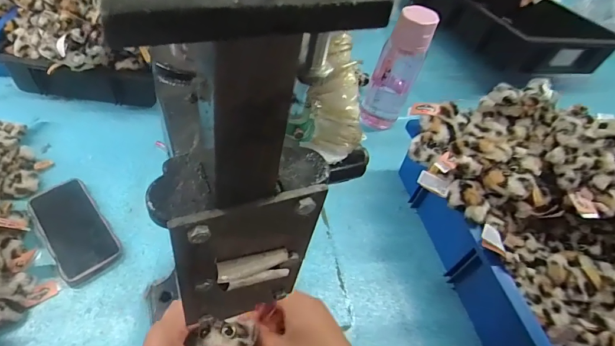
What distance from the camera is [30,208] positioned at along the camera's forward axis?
0.505 metres

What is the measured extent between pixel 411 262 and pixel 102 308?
44.2 centimetres

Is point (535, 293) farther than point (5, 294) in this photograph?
Yes

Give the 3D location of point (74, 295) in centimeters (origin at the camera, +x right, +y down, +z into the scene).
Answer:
(-30.6, 16.1, 45.0)

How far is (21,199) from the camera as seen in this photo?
0.509m

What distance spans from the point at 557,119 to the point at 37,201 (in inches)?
31.48

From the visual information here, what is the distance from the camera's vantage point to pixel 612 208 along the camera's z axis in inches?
22.14

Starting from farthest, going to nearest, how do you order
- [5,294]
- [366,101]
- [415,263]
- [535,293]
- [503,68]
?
[503,68], [366,101], [415,263], [535,293], [5,294]

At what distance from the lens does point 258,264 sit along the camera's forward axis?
200 mm

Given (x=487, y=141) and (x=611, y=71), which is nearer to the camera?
(x=487, y=141)

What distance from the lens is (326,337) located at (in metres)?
0.352

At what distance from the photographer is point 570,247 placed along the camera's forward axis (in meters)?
0.565

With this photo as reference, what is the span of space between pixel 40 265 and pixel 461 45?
3.376ft

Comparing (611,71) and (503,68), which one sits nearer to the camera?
(503,68)

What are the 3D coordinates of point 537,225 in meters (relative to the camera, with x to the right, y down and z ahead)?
(0.324, 0.073, 0.576)

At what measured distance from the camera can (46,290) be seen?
44.6 centimetres

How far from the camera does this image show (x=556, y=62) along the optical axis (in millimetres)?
921

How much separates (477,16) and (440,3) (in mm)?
105

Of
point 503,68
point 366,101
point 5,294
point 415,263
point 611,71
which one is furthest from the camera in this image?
point 611,71

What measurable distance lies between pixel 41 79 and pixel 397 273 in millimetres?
702

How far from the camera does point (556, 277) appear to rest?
21.00 inches

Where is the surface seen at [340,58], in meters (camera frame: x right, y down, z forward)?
(0.021, -0.076, 0.242)

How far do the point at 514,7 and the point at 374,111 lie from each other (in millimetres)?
758
